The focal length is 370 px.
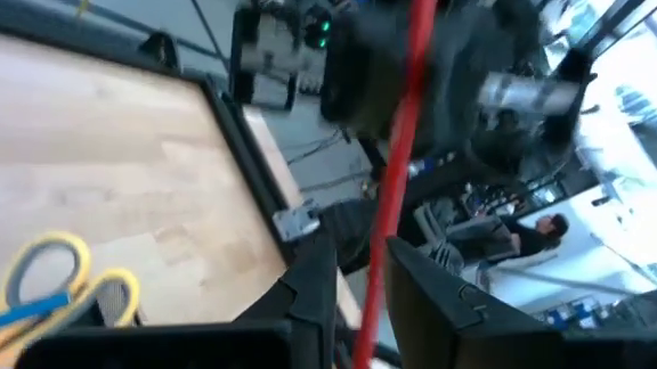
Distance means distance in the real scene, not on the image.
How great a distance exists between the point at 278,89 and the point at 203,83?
1.730 ft

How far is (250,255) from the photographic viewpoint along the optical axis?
57.7 centimetres

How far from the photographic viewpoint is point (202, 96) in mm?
675

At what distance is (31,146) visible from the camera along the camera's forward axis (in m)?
0.368

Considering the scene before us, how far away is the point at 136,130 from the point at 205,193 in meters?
0.130

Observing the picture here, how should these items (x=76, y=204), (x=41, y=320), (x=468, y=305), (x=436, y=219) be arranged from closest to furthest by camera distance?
(x=468, y=305) < (x=41, y=320) < (x=76, y=204) < (x=436, y=219)

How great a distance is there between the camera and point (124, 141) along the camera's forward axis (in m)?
0.472

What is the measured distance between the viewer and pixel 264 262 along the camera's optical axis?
597 mm

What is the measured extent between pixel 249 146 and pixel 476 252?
247.9 centimetres

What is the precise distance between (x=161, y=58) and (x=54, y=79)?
19.7cm

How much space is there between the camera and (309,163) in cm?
311.7

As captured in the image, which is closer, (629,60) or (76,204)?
(76,204)

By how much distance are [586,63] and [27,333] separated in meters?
0.340

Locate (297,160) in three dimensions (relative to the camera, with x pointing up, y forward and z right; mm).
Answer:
(195, 2947, -250)

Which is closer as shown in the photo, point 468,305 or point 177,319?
point 468,305

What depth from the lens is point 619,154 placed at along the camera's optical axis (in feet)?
12.803

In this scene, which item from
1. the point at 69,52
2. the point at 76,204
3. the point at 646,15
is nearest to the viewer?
the point at 76,204

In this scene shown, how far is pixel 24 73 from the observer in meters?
0.399

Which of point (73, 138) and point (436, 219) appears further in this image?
point (436, 219)

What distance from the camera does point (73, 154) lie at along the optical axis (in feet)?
1.325

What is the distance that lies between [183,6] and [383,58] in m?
2.985

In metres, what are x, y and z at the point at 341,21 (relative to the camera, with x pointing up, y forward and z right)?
(0.079, 0.178, 0.006)

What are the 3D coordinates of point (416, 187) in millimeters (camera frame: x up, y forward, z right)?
(-4, 559, 133)
